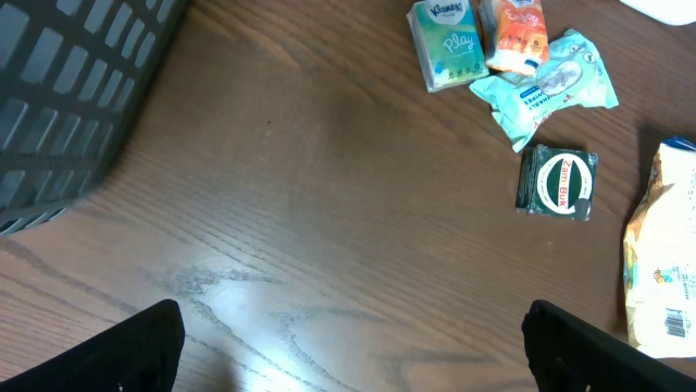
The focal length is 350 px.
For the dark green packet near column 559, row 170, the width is 6.6 cm.
